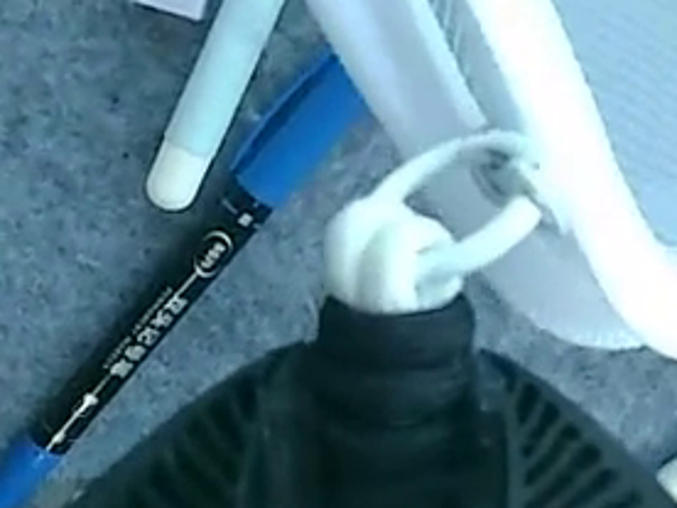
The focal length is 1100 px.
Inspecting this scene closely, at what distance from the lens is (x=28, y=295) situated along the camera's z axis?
26.4cm

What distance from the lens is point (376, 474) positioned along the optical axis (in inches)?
4.70

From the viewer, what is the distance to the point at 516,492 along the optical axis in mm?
106

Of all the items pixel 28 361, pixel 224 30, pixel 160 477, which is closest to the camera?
pixel 160 477

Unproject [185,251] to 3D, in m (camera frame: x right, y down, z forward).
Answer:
(-0.034, -0.001, 0.252)

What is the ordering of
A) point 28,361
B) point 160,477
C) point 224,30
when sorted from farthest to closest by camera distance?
1. point 28,361
2. point 224,30
3. point 160,477

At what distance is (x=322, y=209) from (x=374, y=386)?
14.1cm

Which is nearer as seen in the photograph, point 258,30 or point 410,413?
point 410,413

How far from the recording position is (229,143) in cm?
25.3

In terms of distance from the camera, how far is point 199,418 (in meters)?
0.117

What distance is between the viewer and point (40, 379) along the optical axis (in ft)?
0.879

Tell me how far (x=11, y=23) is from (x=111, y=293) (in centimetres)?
6.5

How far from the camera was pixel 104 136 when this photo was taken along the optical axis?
0.842 feet

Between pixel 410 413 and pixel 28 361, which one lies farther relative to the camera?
pixel 28 361

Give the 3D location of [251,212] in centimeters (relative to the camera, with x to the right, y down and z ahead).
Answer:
(-1.9, -0.9, 24.9)

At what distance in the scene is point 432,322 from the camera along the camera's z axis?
0.386 ft

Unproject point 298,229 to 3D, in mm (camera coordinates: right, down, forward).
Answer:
(-9, -6, 258)

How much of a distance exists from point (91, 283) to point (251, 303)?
0.037 meters

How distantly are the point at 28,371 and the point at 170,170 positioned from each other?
0.060 metres

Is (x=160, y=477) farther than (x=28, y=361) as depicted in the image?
No

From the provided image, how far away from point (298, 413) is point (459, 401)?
0.057ft

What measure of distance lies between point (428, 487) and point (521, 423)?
0.50 inches

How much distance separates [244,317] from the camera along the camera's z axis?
0.263 meters
